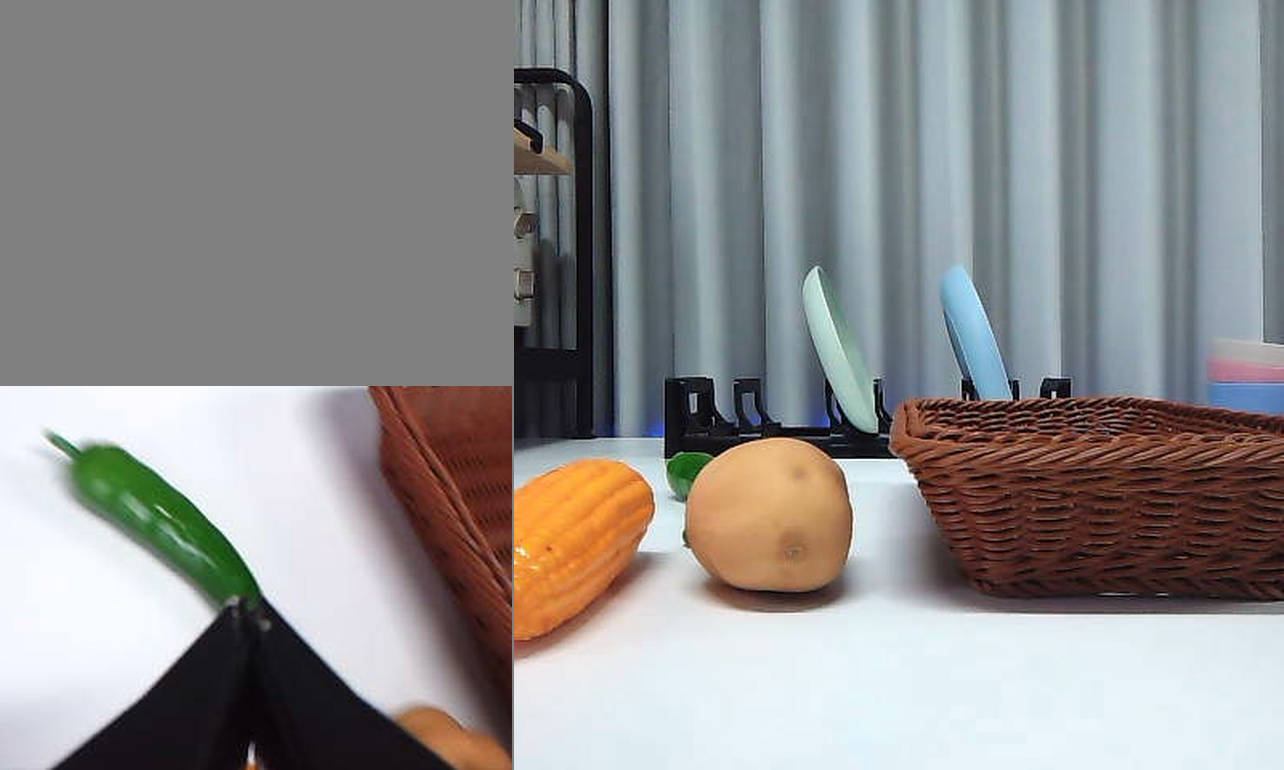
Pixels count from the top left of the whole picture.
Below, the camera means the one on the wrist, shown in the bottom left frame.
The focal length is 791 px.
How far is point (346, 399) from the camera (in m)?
0.52
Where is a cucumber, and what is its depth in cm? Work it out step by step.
Pixel: (163, 523)
Edge pixels: (48, 432), (257, 596)
Apparent span = sqrt((257 - 48)^2 + (596 - 432)^2) = 266 px
Physical span: about 13.1 cm
Distance from the camera = focal length * physical span / apparent span = 791 * 13.1 / 266 = 39.0 cm
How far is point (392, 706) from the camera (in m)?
0.38
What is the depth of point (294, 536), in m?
0.43
